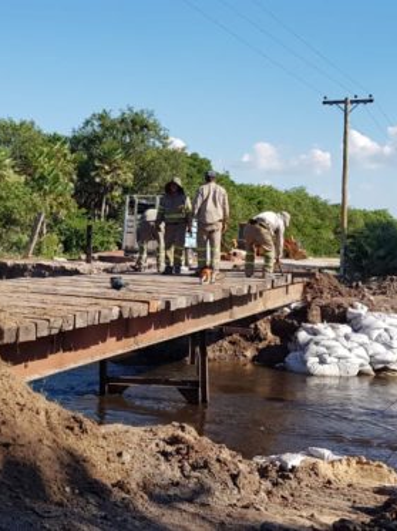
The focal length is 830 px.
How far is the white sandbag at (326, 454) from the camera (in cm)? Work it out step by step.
Edges: (305, 449), (344, 457)
True size ≈ 39.3 cm
Size in pixels = √((344 - 305)² + (457 - 449)²) = 40 px
Depth = focal length · true size / size in pixels = 830 · 39.3 / 40 = 815.5 cm
